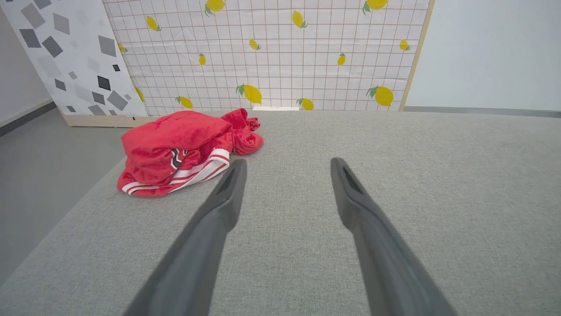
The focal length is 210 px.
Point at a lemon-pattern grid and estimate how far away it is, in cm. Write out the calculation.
Location: (314, 55)
Endpoints: (124, 57), (413, 57)
Apparent span = 413 - 124 = 289 px
True span ~ 122.5 cm
Distance from the camera = focal length * true span / apparent span = 210 * 122.5 / 289 = 89.0 cm
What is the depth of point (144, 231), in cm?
24.0
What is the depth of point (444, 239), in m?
0.214
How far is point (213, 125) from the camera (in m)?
0.294
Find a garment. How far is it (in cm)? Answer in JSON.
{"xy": [180, 146], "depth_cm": 26.3}
